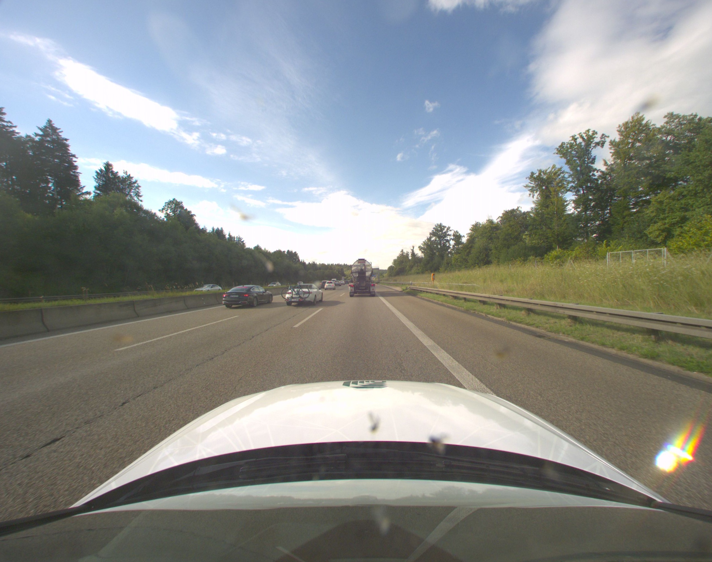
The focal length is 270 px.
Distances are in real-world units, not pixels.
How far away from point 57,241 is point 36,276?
514 cm

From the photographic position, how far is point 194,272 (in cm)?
5418

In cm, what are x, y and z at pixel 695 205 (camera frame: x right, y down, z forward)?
(3169, -695, 2524)

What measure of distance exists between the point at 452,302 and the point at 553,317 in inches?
279

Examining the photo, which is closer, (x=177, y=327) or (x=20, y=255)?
(x=177, y=327)

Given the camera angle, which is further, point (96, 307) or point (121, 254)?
point (121, 254)

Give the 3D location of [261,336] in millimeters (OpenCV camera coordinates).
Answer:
(-2806, 1580, 7518)

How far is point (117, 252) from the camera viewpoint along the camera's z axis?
34.6m

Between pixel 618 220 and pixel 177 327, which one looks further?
pixel 618 220

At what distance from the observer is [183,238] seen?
163 ft

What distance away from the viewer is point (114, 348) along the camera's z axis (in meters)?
6.49

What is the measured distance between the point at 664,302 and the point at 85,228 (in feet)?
156

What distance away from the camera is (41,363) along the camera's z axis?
17.2 feet

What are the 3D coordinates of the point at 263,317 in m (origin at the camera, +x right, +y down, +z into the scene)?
(-4.21, 1.61, 11.47)

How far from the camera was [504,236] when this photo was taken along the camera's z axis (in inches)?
2585

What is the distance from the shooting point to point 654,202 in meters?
29.2

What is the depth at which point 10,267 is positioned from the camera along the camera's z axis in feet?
88.7

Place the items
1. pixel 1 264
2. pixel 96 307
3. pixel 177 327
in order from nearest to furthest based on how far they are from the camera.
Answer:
1. pixel 177 327
2. pixel 96 307
3. pixel 1 264

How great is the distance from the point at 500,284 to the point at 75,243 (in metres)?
44.0

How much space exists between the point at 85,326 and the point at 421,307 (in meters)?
14.2

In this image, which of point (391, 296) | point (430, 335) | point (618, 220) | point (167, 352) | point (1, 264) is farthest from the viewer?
point (618, 220)

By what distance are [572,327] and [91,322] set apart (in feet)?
53.8

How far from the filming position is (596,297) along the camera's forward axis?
1039 centimetres
